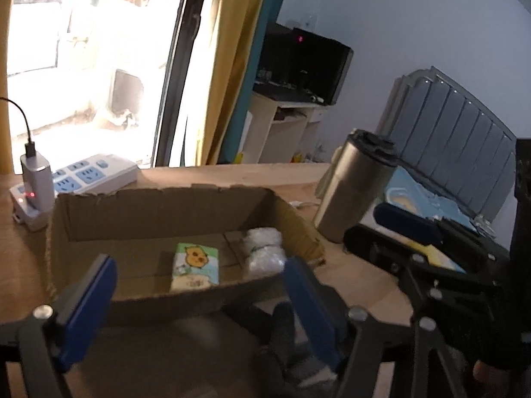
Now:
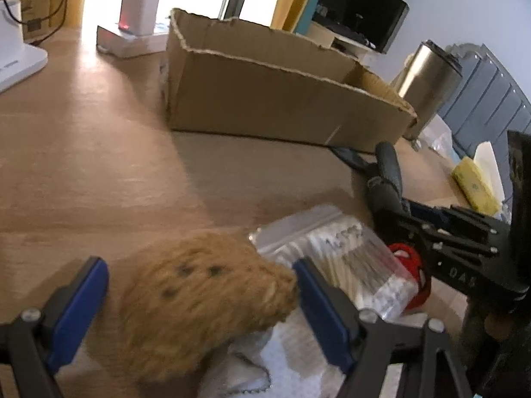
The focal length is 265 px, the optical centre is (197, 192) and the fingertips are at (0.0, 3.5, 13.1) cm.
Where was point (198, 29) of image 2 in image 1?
[84, 209]
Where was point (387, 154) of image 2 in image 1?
[281, 317]
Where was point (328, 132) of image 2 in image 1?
[215, 307]
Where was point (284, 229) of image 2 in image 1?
out of view
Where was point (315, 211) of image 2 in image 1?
[187, 396]
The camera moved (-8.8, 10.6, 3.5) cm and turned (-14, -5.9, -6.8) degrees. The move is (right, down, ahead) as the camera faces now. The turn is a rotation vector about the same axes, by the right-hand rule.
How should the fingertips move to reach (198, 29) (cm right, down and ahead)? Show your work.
In image 1: (84, 209)
Lens distortion: too large to triangulate
Estimated depth ≈ 23.0 cm
Right of the camera ≈ 0.0 cm
Down from the camera ≈ -16.4 cm
From the fingertips = (right, down, depth) - fingertips = (0.0, -16.4, 23.0) - (0.0, 3.5, 13.1) = (0.0, -19.9, 9.9) cm
Would closing now pinch that exact spot? no
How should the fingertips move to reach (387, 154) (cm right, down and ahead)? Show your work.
In image 1: (281, 317)
Lens distortion: too large to triangulate
Estimated depth ≈ 20.7 cm
Right of the camera ≈ 18.5 cm
Down from the camera ≈ -3.7 cm
From the fingertips = (right, down, depth) - fingertips = (18.5, -3.7, 20.7) - (0.0, 3.5, 13.1) = (18.5, -7.2, 7.6) cm
Would closing now pinch that exact spot? no
